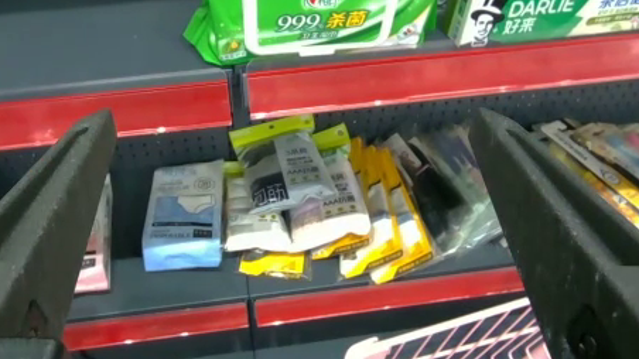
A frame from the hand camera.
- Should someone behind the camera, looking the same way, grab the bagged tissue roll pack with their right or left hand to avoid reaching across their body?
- left
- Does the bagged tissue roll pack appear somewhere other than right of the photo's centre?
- yes
